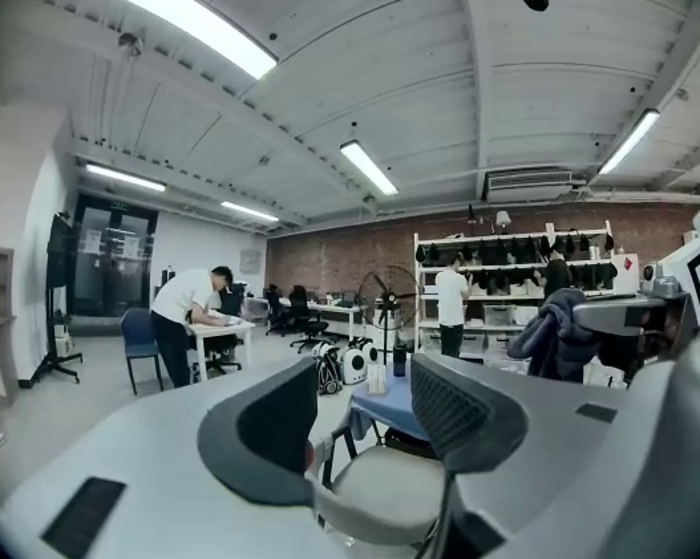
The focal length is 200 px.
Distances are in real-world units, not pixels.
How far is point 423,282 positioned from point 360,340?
1430mm

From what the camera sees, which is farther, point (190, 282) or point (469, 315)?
point (469, 315)

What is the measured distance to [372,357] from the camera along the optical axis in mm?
2582

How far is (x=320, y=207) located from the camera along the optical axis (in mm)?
4399

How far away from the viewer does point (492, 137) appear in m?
1.679

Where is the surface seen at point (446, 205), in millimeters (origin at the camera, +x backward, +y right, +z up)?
(-3266, 1786, 1355)

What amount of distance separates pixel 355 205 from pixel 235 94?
315.2cm

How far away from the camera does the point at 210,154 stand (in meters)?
2.165

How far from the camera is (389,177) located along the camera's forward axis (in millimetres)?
2930

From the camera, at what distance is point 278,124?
5.735ft

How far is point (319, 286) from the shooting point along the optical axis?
188.40 inches

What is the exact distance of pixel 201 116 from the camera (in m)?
1.453

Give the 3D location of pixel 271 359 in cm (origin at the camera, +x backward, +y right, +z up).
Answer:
(-297.8, -122.2, -125.6)

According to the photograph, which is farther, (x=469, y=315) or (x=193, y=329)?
(x=469, y=315)

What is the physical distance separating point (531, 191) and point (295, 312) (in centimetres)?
443.0

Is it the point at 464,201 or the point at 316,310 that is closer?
the point at 464,201

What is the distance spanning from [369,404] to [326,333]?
3.822 m

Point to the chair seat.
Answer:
(377, 502)
